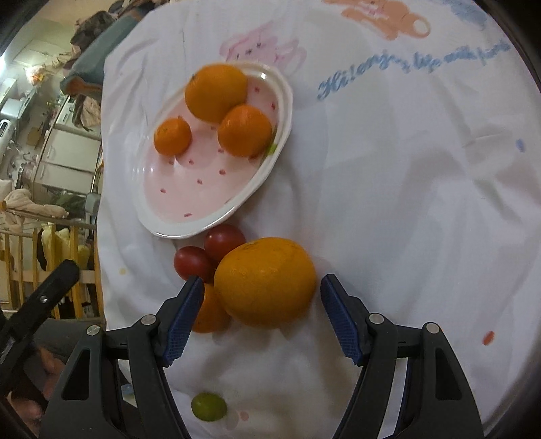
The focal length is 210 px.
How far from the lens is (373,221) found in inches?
4.29

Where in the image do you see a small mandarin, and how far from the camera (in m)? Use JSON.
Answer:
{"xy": [210, 311], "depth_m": 0.139}

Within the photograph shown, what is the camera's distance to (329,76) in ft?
0.439

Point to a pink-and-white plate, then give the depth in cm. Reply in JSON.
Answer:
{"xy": [189, 233], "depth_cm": 15.4}

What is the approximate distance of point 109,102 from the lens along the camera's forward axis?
0.304 m

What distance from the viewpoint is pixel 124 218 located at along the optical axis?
8.95 inches

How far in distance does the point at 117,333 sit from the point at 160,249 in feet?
0.463

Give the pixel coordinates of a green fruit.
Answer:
(209,406)

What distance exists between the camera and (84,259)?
4.127 feet

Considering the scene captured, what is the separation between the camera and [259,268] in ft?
0.356

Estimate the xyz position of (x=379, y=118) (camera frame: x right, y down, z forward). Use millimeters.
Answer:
(77, -71, 109)

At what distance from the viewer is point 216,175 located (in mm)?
187

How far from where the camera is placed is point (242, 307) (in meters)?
0.108

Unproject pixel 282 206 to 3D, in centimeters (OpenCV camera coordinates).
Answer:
(1.5, -1.3, 15.0)

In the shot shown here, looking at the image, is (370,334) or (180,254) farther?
(180,254)

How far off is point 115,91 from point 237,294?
48.8 centimetres

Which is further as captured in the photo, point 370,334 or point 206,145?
point 206,145

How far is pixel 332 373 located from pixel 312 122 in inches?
6.99

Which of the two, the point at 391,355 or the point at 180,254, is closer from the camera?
the point at 391,355

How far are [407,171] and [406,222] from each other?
0.101 feet
